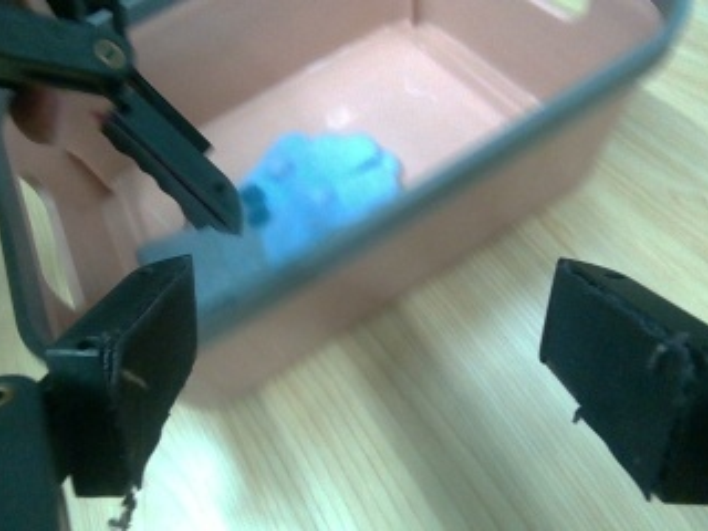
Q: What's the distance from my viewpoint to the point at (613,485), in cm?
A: 18.4 cm
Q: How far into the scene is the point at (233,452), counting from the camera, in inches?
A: 8.2 in
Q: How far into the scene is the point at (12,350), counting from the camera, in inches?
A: 9.8 in
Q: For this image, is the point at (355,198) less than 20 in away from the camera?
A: yes
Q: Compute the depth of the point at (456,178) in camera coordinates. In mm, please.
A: 158 mm
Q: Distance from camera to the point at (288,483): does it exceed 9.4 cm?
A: yes
